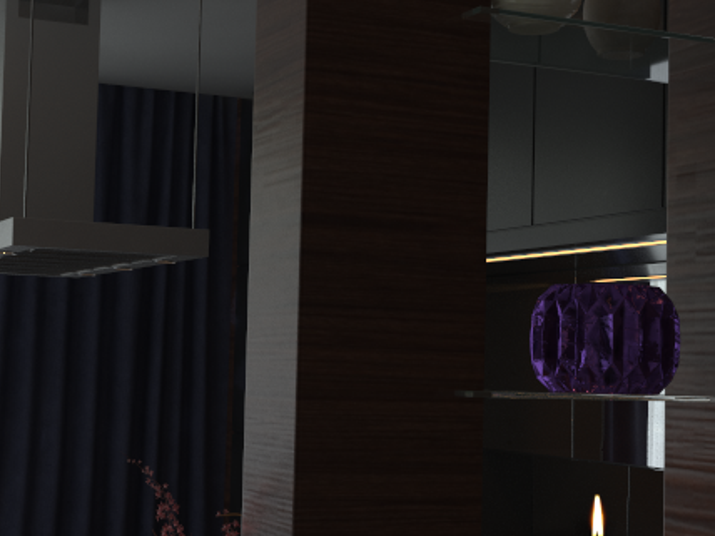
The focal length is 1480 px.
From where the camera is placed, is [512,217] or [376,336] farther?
[512,217]

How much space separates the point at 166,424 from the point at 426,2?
418cm

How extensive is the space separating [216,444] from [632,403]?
6.11 feet

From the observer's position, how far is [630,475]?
4.36m

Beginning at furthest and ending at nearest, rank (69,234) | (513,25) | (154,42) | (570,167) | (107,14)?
(154,42) → (107,14) → (570,167) → (69,234) → (513,25)

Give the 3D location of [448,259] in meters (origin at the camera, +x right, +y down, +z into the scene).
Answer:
(0.08, -0.01, 1.27)

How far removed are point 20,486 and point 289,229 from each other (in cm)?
402

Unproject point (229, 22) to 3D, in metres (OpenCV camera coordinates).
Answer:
(-0.37, -0.71, 4.26)

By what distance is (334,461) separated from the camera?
121 centimetres

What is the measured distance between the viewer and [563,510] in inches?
183

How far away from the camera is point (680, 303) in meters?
1.48

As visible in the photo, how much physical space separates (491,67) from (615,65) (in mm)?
2420

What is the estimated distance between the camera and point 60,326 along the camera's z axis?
5.10m

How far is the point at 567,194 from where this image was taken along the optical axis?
354 centimetres

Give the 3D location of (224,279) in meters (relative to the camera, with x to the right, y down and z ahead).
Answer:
(-0.49, 0.04, 5.42)

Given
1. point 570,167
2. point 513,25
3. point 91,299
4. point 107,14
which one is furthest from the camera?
point 91,299

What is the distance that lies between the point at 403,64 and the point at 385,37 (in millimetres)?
28

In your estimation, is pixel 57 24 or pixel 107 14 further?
pixel 107 14

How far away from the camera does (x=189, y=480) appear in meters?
5.35

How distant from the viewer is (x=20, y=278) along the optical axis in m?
5.10

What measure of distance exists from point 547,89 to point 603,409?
1.01 meters

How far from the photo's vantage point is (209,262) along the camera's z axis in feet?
17.8

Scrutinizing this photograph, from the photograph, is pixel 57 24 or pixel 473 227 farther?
pixel 57 24
